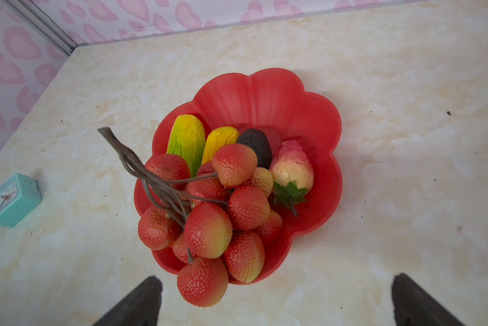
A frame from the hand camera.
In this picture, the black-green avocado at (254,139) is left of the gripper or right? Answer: I'd say left.
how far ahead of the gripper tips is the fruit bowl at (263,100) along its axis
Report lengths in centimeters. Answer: Around 26.4 centimeters to go.
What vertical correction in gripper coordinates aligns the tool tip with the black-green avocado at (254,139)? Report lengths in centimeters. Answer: You'd move 2.2 centimeters down.
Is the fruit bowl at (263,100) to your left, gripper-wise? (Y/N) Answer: Y
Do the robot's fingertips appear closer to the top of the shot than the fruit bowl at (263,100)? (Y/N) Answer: N.
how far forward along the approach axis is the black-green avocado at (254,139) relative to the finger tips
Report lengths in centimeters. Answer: Still 19.3 centimeters.
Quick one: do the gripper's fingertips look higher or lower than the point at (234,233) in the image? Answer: In the image, the gripper's fingertips appear lower than the point at (234,233).
